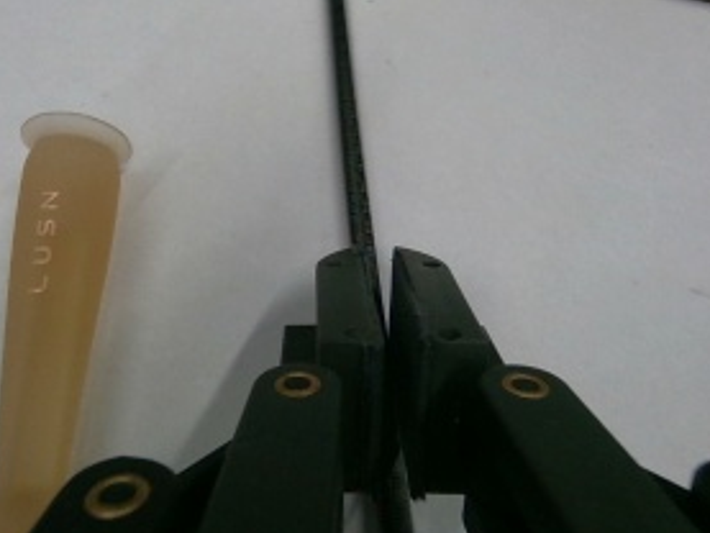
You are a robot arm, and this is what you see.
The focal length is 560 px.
1. Point <693, 6> is how far from the camera? A rough figure will do.
Relative to the camera, point <693, 6> sits at a depth of 16 centimeters.
2. Quick one: the translucent amber handle at <47, 326> or the black rod at <352, 119>, which is farther out from the camera?
Depth comparison of the black rod at <352, 119> and the translucent amber handle at <47, 326>: the farther is the black rod.
3. Does point <667, 167> appear deeper in the image than point <493, 372>?
yes
4. Report the depth value at point <132, 367>. A rough figure will do.
Along the camera's viewing axis, point <132, 367> is 10 centimeters out.
5. camera to point <78, 170> longer than camera to point <85, 116>?
no
6. Point <478, 521> — depth? A rough figure will do.
The range from the camera to point <478, 521> is 7 centimeters.
